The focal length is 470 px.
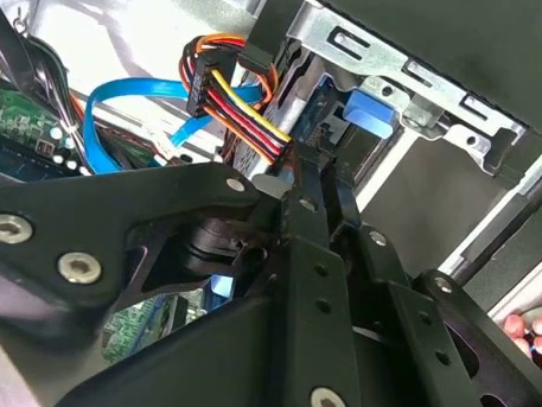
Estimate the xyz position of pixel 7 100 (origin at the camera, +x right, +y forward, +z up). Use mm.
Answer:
(-168, 300, 66)

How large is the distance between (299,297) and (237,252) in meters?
0.036

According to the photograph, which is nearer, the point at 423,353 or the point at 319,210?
the point at 423,353

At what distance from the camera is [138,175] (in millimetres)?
100

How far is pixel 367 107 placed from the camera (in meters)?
0.153

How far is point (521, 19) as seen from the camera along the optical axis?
0.412 feet

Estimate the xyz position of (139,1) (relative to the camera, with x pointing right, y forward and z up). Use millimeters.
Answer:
(-80, 284, 122)

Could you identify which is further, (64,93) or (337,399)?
(64,93)

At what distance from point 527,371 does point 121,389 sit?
84 mm

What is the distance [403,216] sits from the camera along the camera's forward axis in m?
0.260

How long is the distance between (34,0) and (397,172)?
218mm

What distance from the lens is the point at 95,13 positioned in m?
0.288

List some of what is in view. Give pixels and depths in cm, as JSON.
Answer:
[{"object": "case", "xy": [438, 4], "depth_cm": 12.4}]

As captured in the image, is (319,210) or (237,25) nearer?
(319,210)

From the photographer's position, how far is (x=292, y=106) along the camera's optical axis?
0.551ft

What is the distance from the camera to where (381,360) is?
90 mm

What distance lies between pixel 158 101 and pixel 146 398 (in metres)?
0.276

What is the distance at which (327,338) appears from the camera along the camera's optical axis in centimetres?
7.7
